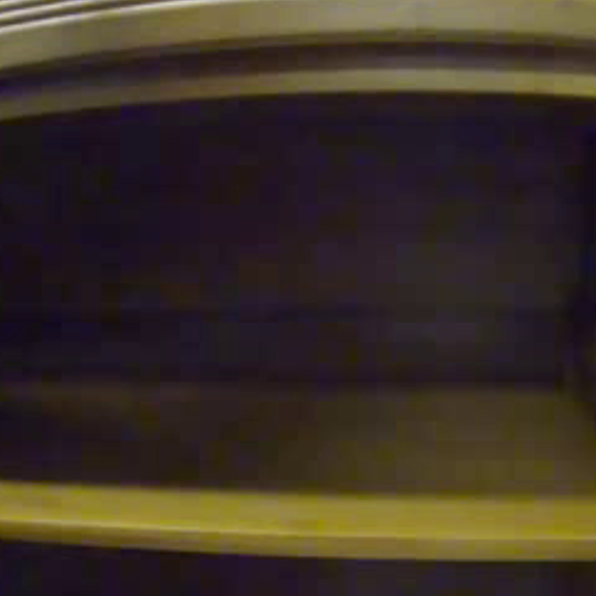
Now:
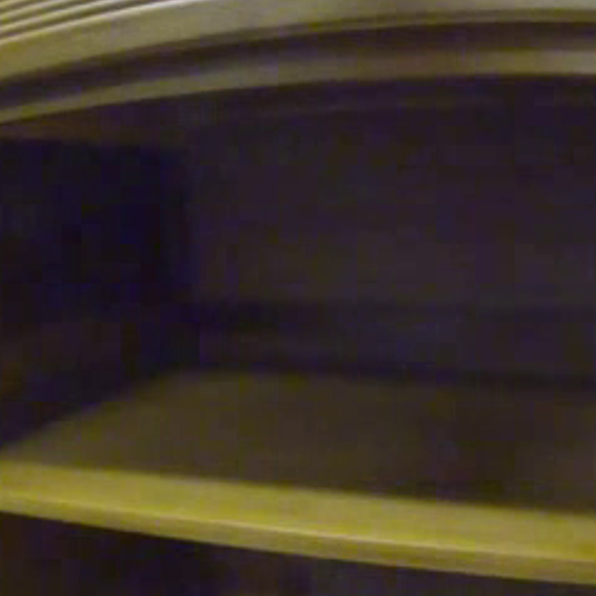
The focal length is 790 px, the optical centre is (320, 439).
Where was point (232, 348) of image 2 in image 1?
[18, 356]
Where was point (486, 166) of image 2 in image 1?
[248, 174]
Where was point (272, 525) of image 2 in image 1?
[24, 516]
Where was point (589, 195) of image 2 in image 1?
[346, 198]
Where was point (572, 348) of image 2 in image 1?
[334, 343]
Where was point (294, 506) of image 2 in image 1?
[47, 498]
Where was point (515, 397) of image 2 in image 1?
[276, 391]
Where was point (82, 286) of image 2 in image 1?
out of view
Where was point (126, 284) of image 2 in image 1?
out of view
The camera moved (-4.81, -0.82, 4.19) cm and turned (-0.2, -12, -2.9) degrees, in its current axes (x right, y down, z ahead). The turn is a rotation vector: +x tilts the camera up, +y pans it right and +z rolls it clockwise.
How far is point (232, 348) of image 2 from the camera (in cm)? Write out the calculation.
In image 1: (18, 356)
Lens distortion: too large to triangulate
Depth ≈ 70.9 cm
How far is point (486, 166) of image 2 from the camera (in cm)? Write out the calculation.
In image 1: (248, 174)
Lens distortion: too large to triangulate
Depth ≈ 59.2 cm
